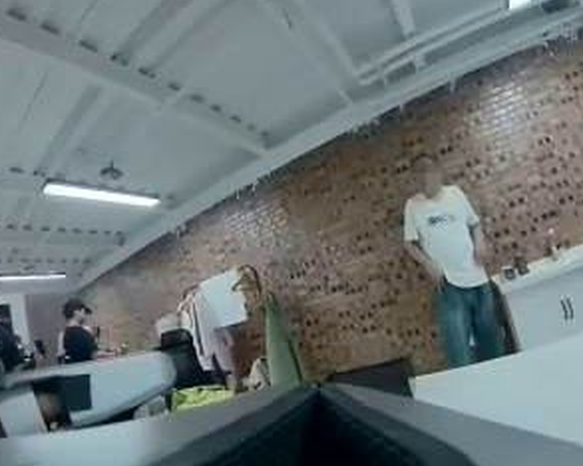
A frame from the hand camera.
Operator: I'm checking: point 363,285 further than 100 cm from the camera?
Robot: yes
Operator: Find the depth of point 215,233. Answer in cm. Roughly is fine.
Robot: I'd estimate 336 cm.
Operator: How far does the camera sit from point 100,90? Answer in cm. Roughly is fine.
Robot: Roughly 189 cm.
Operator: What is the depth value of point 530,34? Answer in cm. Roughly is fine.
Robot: Roughly 168 cm.
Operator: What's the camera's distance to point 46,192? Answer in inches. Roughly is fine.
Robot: It's roughly 84 in from the lens.
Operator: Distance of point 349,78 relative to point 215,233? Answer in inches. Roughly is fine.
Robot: approx 84 in
